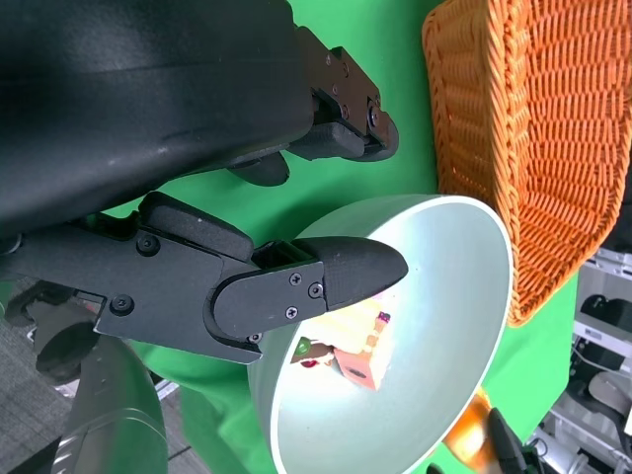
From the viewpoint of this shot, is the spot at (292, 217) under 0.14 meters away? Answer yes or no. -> No
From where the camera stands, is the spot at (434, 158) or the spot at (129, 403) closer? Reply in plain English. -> Should be the spot at (434, 158).
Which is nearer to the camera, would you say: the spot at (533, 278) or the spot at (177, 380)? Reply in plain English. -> The spot at (177, 380) is closer to the camera.
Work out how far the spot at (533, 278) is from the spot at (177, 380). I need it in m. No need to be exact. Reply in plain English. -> I get 0.32 meters.
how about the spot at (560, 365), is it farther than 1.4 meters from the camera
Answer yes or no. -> No
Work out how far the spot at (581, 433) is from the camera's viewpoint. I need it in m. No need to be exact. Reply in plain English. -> Somewhere near 2.88 meters.
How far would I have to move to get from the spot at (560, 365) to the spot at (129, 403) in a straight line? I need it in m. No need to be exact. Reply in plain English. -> Roughly 0.71 meters in a straight line.
